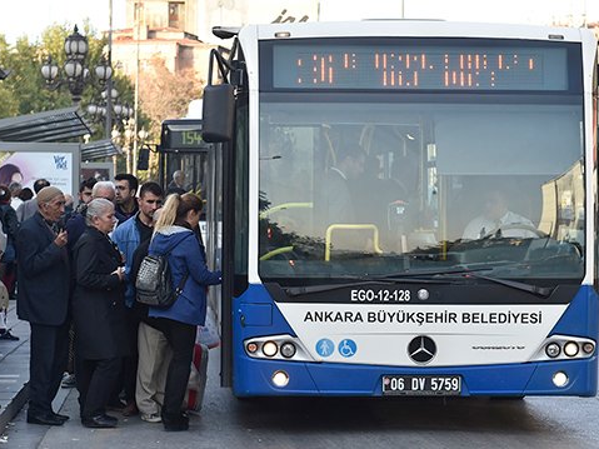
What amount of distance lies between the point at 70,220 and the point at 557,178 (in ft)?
11.2

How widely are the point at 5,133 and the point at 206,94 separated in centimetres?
1728

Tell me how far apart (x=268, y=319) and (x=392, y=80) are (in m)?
1.77

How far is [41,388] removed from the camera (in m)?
10.8

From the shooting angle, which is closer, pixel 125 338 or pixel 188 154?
pixel 125 338

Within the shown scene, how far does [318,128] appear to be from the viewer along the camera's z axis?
10.2 meters

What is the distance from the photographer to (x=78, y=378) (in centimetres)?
1095

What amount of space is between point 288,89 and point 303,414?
8.54 feet

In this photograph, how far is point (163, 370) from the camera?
11.1 m

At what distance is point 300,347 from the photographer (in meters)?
10.1

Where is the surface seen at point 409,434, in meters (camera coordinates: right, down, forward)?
(0.73, 1.40, 10.41)

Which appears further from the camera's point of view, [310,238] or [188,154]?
[188,154]

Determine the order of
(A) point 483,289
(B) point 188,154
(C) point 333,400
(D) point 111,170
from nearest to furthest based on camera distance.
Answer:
(A) point 483,289 < (C) point 333,400 < (B) point 188,154 < (D) point 111,170

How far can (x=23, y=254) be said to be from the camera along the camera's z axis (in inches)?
412

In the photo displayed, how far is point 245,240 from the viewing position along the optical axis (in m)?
10.2

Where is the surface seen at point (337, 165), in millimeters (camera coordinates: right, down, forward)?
(243, -381, 10162)

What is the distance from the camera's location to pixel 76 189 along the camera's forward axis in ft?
86.9

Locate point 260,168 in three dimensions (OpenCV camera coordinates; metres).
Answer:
(-0.25, -0.37, 10.18)

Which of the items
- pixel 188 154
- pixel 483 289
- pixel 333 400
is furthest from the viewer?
pixel 188 154

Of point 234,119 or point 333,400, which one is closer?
point 234,119

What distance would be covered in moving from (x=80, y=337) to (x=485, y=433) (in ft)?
9.18

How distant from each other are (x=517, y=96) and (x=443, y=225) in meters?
1.01

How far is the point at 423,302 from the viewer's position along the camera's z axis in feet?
33.0
